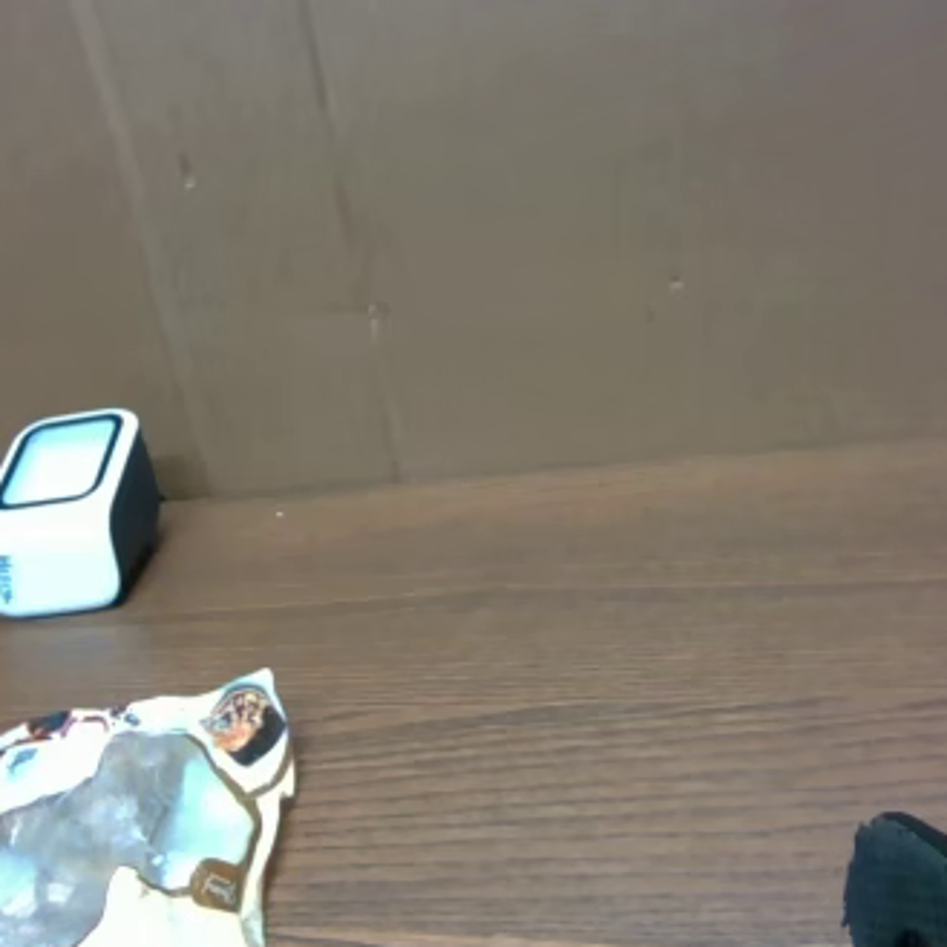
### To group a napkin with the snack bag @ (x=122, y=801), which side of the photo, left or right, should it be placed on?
left

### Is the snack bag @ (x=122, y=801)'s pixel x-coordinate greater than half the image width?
no

